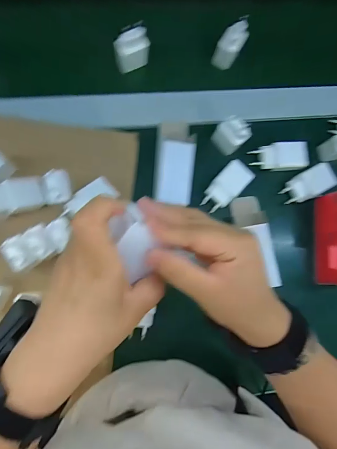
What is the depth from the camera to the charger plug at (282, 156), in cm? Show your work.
Opposite edges: (249, 163), (309, 158)
Real size parallel to the image plane ≈ 9.1 cm
Size in pixels = √((309 − 249)² + (163 − 158)²) = 60 px
Focal length ≈ 330 px
Depth = focal length × real size ÷ size in pixels = 330 × 9.1 ÷ 60 = 50.0 cm
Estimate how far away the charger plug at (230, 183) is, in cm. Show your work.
Opposite edges: (249, 169), (210, 212)
Real size parallel to the image plane ≈ 8.6 cm
Size in pixels = √((249 − 210)² + (212 − 169)²) = 58 px
Depth = focal length × real size ÷ size in pixels = 330 × 8.6 ÷ 58 = 48.9 cm
